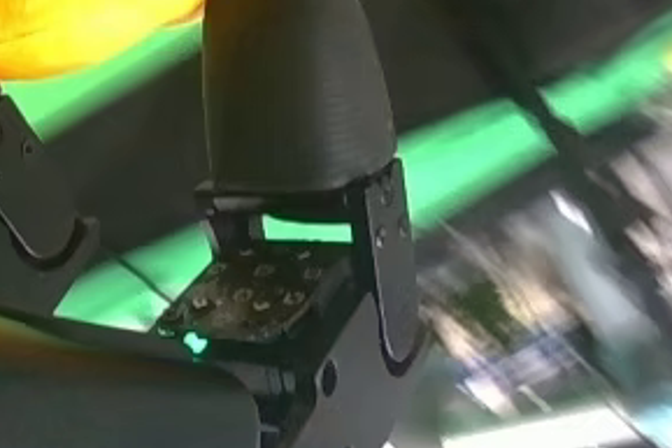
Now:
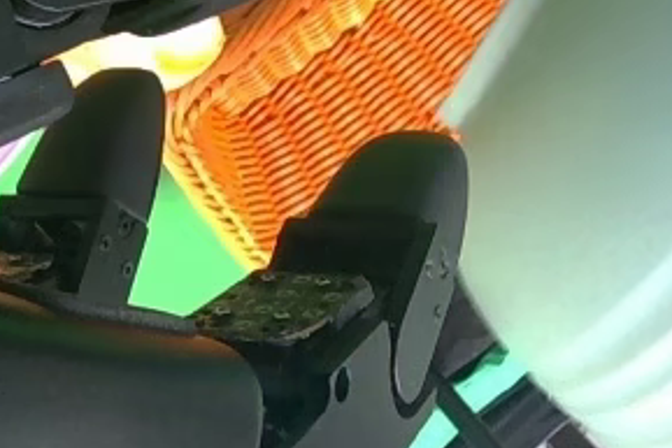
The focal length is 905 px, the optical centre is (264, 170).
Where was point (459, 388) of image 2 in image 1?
[548, 98]
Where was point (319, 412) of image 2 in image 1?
on the gripper
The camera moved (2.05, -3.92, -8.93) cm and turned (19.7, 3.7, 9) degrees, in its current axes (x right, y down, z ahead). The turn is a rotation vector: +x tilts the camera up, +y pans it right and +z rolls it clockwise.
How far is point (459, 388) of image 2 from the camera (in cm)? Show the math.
Same point in image 1: (548, 98)
Lens distortion: small
Corrected for the turn = (548, 98) rotated by (-19.7, -3.7, -9) degrees = (501, 372)
Parallax in x = 501 - 459 = 42 px
Pixels from centre = 501 - 264 = 237 px
Depth = (focal length × move right - pixels from centre × move ahead) / parallax = (905 × 2.05 - 237 × (-8.93)) / 42 = (1855.25 - (-2116.41)) / 42 = 3971.66 / 42 = 94.6 cm
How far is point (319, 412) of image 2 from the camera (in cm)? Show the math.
Same point in image 1: it moves with the camera, so can't triangulate
Depth by eye ≈ 9.8 cm
